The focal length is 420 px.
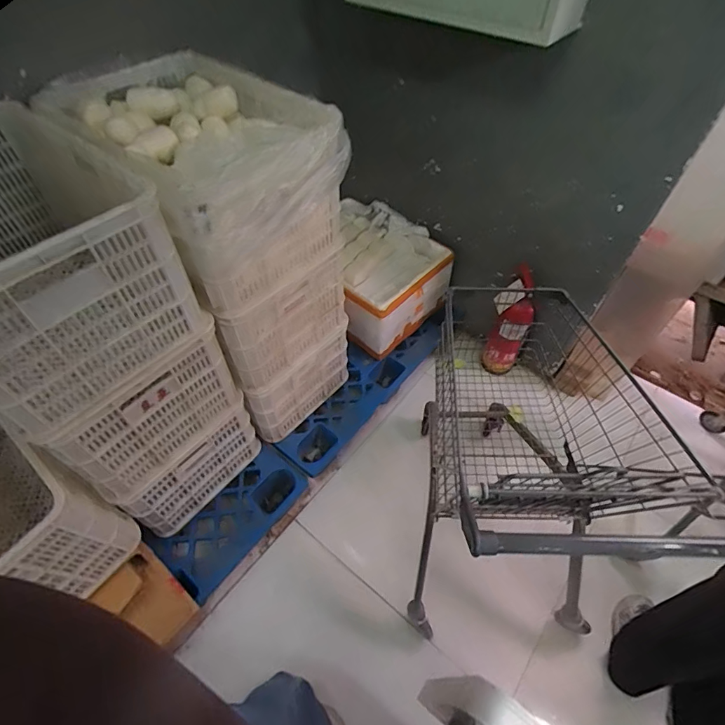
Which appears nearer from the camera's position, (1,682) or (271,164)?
(1,682)

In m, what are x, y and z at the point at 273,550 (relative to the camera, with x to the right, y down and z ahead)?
(-0.292, 0.620, 1.396)

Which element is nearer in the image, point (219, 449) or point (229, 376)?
point (229, 376)

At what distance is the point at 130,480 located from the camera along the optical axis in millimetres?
1023

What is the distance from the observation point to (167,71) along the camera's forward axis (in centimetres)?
110.2

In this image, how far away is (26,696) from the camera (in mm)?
195

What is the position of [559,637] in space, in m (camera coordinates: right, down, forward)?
(0.569, 0.796, 1.227)

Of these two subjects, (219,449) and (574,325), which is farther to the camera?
(574,325)

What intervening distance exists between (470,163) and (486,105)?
20.0 centimetres

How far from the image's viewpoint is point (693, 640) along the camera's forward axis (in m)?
0.913

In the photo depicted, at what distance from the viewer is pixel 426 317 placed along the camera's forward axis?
176.4cm

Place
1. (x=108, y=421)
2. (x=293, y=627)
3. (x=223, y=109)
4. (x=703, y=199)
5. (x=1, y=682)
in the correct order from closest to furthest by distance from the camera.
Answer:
(x=1, y=682) < (x=108, y=421) < (x=223, y=109) < (x=293, y=627) < (x=703, y=199)

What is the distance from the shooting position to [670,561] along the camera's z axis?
1.226 metres

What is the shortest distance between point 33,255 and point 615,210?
1.401 meters

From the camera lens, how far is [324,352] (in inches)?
54.64

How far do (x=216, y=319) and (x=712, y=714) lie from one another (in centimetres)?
147.6

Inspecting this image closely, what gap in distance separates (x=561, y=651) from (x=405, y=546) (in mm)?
514

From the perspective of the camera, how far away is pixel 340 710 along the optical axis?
3.694 ft

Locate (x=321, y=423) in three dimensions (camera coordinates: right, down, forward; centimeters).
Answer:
(-15.1, 22.5, 155.7)

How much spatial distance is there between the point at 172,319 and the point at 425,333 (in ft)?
3.683

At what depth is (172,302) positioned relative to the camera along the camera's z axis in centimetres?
84.4

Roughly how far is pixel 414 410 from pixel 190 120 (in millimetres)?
1211

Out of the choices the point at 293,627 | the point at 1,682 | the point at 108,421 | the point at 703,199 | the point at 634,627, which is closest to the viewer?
the point at 1,682
